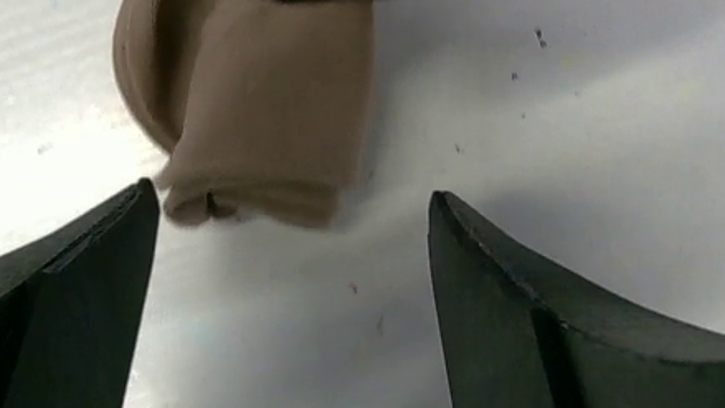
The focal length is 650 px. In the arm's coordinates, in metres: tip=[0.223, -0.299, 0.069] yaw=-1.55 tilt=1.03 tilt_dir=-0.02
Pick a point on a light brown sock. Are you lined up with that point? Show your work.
Light brown sock: pixel (256, 98)
Spot straight below the gripper: (289, 206)
Offset right in the picture: about -0.009 m
Offset up in the picture: about 0.028 m
Picture right, in the arm's axes = (cos(yaw), sin(yaw)) = (cos(-1.55), sin(-1.55)) = (0.021, -1.000)
Picture up, in the arm's axes = (-sin(yaw), cos(yaw)) = (1.000, 0.021)
Move = offset right * picture right + offset up * picture up = -0.009 * (0.021, -1.000) + 0.028 * (1.000, 0.021) = (0.028, 0.010) m
New position = tip + move = (0.223, -0.299) + (0.028, 0.010) = (0.251, -0.289) m
Length of the move = sqrt(0.028^2 + 0.010^2) = 0.030 m
Lined up (within 0.02 m)? 0.030 >= 0.02, so no
